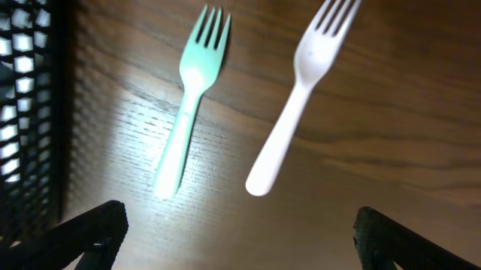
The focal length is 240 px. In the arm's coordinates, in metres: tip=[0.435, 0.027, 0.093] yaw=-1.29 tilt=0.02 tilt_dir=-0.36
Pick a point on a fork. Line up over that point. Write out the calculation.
Fork: at (326, 31)
Going straight down, the gripper lands at: (237, 124)
Gap right in the image ≈ 0.058 m
Gap up in the image ≈ 0.069 m
Image right, in the arm's axes = (cos(yaw), sin(yaw)) = (cos(-1.29), sin(-1.29)) = (0.277, -0.961)
Image up, in the arm's axes = (-sin(yaw), cos(yaw)) = (0.961, 0.277)
Move = gap right * image right + gap up * image up = 0.058 * (0.277, -0.961) + 0.069 * (0.961, 0.277) = (0.082, -0.037) m
Target = tip + move = (0.435, 0.027) + (0.082, -0.037) = (0.517, -0.010) m
Distance to move = sqrt(0.082^2 + (-0.037)^2) = 0.090 m
Already lined up (within 0.02 m)? 0.090 >= 0.02, so no
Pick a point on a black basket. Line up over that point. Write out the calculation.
Black basket: at (32, 31)
Going straight down, the gripper lands at: (237, 124)
Gap right in the image ≈ -0.113 m
Gap up in the image ≈ 0.069 m
Image right, in the arm's axes = (cos(yaw), sin(yaw)) = (cos(-1.29), sin(-1.29)) = (0.277, -0.961)
Image up, in the arm's axes = (-sin(yaw), cos(yaw)) = (0.961, 0.277)
Move = gap right * image right + gap up * image up = -0.113 * (0.277, -0.961) + 0.069 * (0.961, 0.277) = (0.035, 0.128) m
Target = tip + move = (0.435, 0.027) + (0.035, 0.128) = (0.470, 0.155) m
Distance to move = sqrt(0.035^2 + 0.128^2) = 0.133 m
Already lined up (within 0.02 m)? 0.133 >= 0.02, so no
